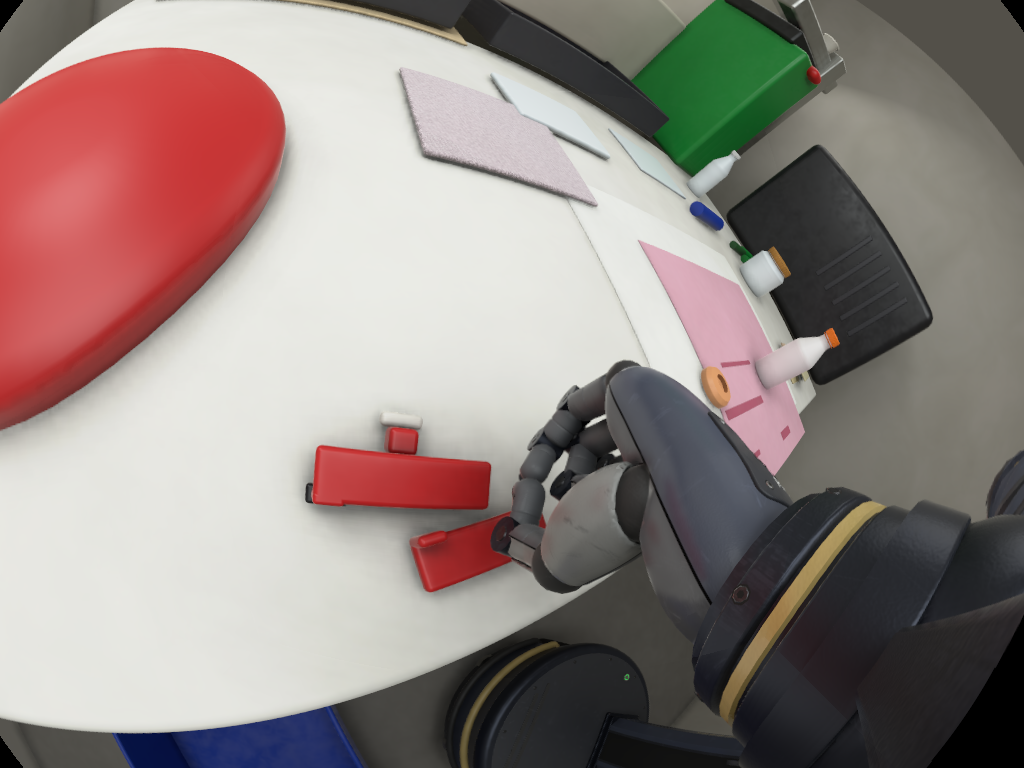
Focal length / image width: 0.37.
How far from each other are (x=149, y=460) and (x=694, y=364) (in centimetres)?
51.8

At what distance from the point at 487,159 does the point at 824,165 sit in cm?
136.9

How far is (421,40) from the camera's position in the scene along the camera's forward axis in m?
0.494

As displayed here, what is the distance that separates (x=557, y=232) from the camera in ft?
1.261

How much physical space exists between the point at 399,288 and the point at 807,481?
2.107m

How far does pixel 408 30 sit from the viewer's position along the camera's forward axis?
1.629ft

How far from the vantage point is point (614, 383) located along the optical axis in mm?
129

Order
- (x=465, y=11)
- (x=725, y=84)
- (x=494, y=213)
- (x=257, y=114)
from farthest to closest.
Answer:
(x=725, y=84), (x=465, y=11), (x=494, y=213), (x=257, y=114)

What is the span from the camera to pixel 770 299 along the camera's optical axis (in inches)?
42.61

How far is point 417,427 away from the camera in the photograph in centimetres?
19.5

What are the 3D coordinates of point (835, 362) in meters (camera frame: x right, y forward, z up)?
(1.118, 0.954, 0.074)

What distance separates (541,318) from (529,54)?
0.846 m

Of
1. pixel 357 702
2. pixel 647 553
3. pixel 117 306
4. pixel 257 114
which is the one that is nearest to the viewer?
pixel 647 553

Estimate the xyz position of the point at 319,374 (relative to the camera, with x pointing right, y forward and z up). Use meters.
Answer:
(-0.105, 0.185, 0.005)

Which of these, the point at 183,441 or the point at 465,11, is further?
the point at 465,11

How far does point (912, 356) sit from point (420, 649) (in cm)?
208.3

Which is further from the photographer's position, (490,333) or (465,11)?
(465,11)

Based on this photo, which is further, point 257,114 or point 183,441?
point 257,114

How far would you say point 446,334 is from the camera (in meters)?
0.245

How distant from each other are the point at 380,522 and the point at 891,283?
1495 mm

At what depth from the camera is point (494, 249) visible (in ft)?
1.020

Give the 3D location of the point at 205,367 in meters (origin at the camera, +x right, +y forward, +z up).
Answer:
(-0.158, 0.148, 0.009)

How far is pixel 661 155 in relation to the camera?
1.082 m
